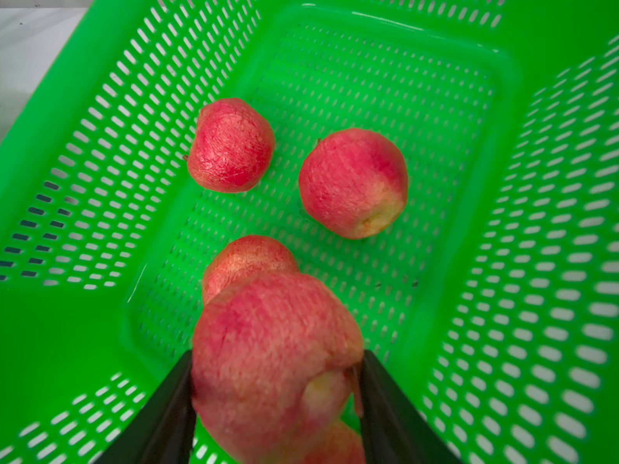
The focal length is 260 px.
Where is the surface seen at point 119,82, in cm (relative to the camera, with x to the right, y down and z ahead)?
(-11.0, -8.1, 13.5)

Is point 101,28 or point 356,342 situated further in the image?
point 101,28

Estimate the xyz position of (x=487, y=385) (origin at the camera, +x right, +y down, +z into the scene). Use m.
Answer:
(0.076, 0.062, 0.125)

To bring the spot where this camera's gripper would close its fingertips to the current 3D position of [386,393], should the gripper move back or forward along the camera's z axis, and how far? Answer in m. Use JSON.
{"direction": "back", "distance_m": 0.017}

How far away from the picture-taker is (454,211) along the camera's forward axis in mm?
184

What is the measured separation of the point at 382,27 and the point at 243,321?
237 mm

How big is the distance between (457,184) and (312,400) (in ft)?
0.542

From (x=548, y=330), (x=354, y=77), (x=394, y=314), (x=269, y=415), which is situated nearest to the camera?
(x=269, y=415)

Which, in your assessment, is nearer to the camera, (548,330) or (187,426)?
(187,426)

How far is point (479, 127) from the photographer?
7.70 inches

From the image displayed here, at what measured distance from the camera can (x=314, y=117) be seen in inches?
7.99

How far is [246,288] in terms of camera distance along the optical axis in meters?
0.087

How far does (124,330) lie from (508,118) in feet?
0.998

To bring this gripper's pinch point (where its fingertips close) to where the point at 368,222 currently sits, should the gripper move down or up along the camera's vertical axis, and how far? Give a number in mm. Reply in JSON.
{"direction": "up", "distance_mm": 53}

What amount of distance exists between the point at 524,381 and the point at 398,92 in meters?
0.178

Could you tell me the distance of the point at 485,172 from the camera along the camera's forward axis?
187mm

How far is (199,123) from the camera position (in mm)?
151

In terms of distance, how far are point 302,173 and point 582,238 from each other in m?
0.121

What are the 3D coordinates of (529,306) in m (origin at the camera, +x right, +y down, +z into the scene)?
(0.093, 0.030, 0.125)

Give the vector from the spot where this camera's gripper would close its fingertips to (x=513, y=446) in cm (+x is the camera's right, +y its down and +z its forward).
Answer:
(8.4, 2.5, 1.1)

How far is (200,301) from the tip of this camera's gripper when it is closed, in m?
0.108

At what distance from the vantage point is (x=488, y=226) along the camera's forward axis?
6.65 inches

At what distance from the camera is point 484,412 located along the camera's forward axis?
12.2cm

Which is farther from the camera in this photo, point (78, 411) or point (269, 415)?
point (78, 411)

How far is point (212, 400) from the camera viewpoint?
7.5 cm

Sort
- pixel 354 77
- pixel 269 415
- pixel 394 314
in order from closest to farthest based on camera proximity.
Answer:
pixel 269 415, pixel 394 314, pixel 354 77

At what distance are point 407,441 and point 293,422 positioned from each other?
1.22 inches
